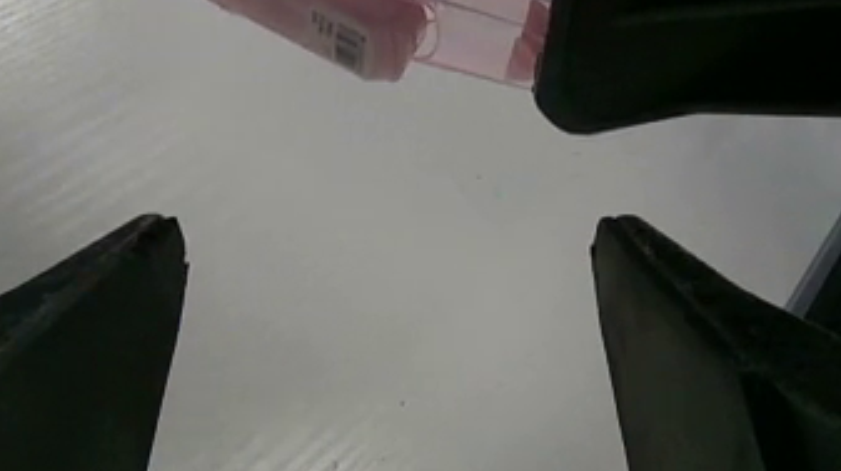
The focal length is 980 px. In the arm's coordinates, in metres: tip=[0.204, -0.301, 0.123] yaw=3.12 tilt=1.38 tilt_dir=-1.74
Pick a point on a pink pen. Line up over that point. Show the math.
Pink pen: pixel (370, 6)
Spot straight below the gripper: (117, 358)
Error right in the picture ≈ 0.000 m
Error up in the picture ≈ 0.043 m
Picture right, in the arm's axes = (cos(yaw), sin(yaw)) = (cos(3.12), sin(3.12)) = (-1.000, 0.022)
Picture up, in the arm's axes = (-sin(yaw), cos(yaw)) = (-0.022, -1.000)
Move = error right × picture right + error up × picture up = 0.000 × (-1.000, 0.022) + 0.043 × (-0.022, -1.000) = (-0.001, -0.043) m
Goal = tip + move = (0.204, -0.301) + (-0.001, -0.043) = (0.203, -0.344) m
Length of the move = √((-0.001)² + (-0.043)²) = 0.043 m
Lined up already (within 0.02 m)? 0.043 ≥ 0.02, so no
